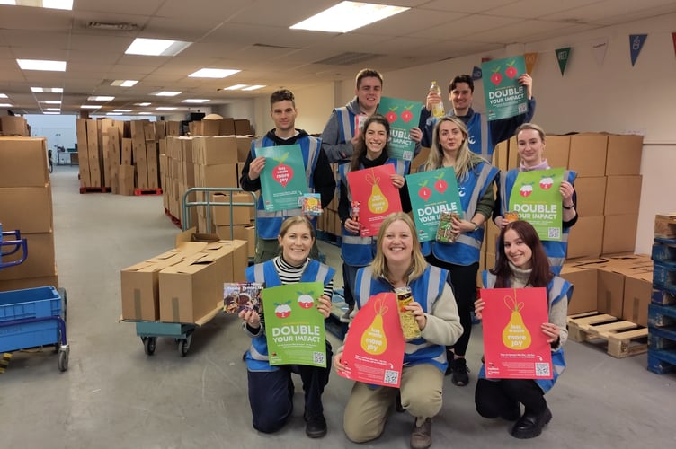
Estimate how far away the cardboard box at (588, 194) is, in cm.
428.1
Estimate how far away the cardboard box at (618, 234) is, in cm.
448.0
